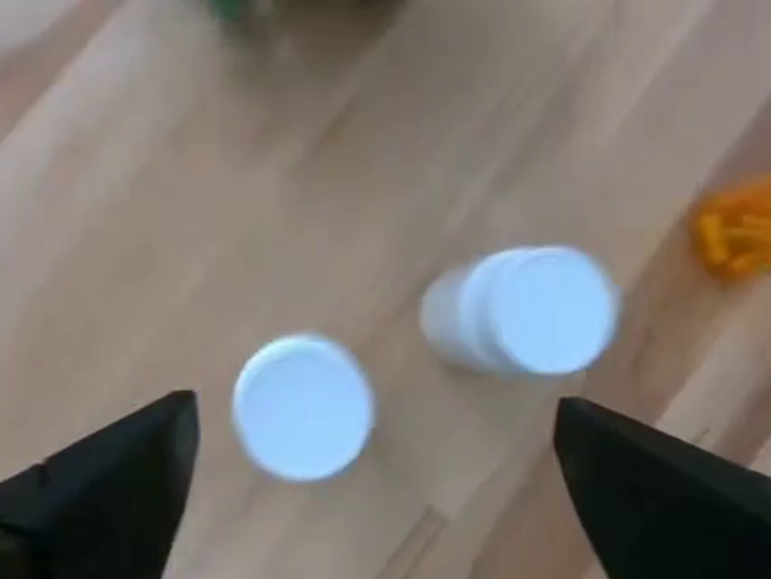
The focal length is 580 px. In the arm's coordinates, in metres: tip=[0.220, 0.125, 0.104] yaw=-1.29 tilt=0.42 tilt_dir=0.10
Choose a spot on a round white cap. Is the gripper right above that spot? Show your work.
Round white cap: pixel (303, 392)
Going straight down, the gripper lands at: (360, 409)
Offset right in the image: about -0.014 m
Offset up in the image: about 0.004 m
Image right, in the arm's axes = (cos(yaw), sin(yaw)) = (cos(-1.29), sin(-1.29)) = (0.277, -0.961)
Image up, in the arm's axes = (-sin(yaw), cos(yaw)) = (0.961, 0.277)
Move = offset right * image right + offset up * image up = -0.014 * (0.277, -0.961) + 0.004 * (0.961, 0.277) = (0.000, 0.015) m
Goal = tip + move = (0.220, 0.125) + (0.000, 0.015) = (0.220, 0.140) m
Distance to move = sqrt(0.000^2 + 0.015^2) = 0.015 m
Lined up (within 0.02 m)? 0.015 < 0.02, so yes
